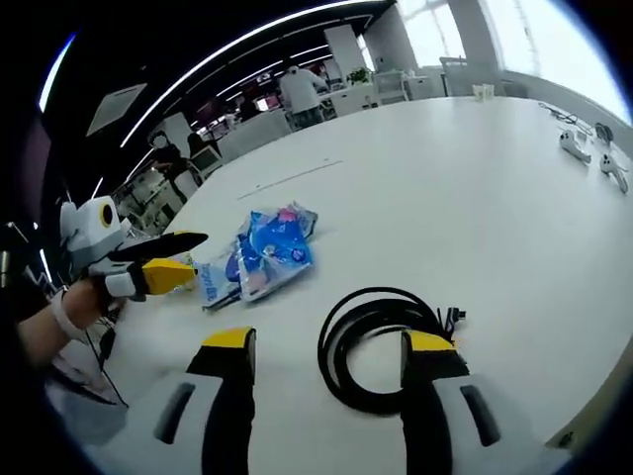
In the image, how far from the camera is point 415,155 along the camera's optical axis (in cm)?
37.7

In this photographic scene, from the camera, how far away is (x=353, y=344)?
17.1 cm

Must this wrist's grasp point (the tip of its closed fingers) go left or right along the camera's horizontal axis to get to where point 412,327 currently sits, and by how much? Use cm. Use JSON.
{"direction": "right", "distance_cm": 6.4}

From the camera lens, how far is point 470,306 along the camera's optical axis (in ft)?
0.498

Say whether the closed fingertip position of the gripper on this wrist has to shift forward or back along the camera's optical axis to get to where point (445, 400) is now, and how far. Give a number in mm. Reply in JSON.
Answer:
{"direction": "back", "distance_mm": 82}

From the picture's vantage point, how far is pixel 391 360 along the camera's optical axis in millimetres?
149

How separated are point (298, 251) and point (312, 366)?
0.450 feet

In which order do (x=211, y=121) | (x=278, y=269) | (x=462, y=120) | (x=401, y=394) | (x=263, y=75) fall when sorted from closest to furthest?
(x=401, y=394), (x=278, y=269), (x=462, y=120), (x=263, y=75), (x=211, y=121)

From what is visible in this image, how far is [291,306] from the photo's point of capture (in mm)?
226

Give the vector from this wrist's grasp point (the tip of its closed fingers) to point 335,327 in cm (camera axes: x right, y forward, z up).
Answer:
(-0.3, 5.8, -2.6)

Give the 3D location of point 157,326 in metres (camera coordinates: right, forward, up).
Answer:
(-0.324, 0.277, -0.164)

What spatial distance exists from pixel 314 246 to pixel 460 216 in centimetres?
20.2

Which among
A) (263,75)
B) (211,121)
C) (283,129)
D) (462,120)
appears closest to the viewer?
(462,120)

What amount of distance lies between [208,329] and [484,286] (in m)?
0.337

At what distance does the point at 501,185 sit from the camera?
0.770 feet

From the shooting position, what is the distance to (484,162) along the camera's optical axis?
0.947 feet

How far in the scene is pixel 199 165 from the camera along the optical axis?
2466mm

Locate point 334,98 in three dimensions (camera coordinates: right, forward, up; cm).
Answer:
(11.9, 252.1, 206.7)

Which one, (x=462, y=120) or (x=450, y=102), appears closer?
(x=462, y=120)

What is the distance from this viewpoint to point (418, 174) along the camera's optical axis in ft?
1.067

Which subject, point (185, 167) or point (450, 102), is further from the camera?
point (185, 167)

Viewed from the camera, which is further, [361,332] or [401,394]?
[361,332]

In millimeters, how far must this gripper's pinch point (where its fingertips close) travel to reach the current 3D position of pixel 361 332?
58

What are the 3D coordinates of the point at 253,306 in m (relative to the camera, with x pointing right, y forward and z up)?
(-0.092, 0.244, -0.083)

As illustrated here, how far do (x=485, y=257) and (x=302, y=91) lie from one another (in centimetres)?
277.0

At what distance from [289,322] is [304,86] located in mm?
2783

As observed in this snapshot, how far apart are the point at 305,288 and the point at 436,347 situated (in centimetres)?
17.6
